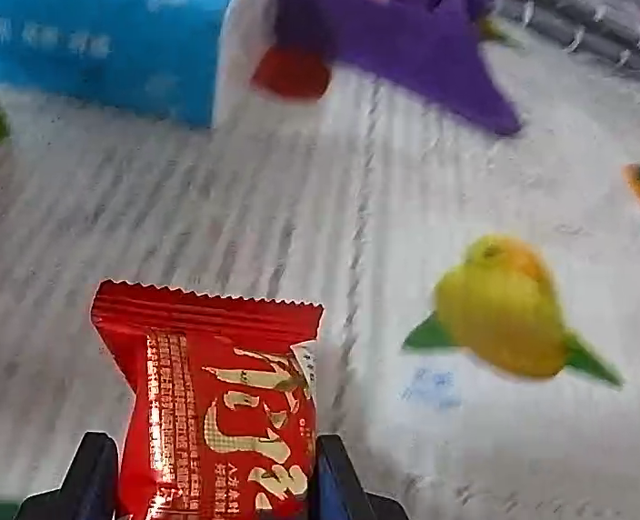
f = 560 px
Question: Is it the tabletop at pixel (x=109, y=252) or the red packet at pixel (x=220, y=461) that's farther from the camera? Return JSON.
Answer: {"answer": "tabletop"}

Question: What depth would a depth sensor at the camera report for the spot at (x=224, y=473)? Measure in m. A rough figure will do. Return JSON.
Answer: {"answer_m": 0.10}

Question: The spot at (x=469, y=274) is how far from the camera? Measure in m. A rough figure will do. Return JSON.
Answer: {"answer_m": 0.19}

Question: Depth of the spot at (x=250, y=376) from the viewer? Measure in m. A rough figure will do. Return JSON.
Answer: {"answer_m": 0.11}

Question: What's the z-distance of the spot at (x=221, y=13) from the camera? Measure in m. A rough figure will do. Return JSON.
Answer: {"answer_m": 0.18}

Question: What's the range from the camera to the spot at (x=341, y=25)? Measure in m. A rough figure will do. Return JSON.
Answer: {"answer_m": 0.26}

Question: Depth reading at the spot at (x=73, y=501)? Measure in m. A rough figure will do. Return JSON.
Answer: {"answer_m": 0.08}

